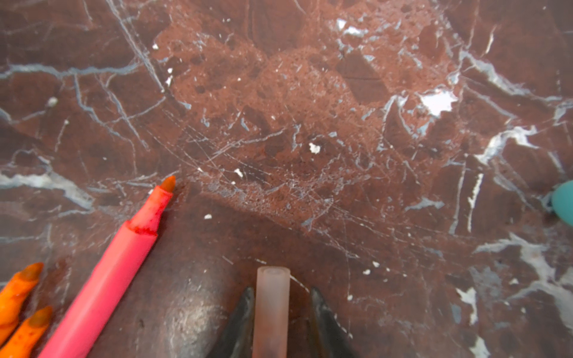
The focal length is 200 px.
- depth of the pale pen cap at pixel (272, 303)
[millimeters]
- 93 mm.
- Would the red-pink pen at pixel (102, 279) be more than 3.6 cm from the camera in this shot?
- Yes.
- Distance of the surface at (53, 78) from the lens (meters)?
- 0.106 m.
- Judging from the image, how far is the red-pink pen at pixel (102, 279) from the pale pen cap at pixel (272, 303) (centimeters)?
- 7.2 cm.
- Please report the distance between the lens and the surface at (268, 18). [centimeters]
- 11.7 cm.
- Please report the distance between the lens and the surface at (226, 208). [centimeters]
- 10.3 cm.
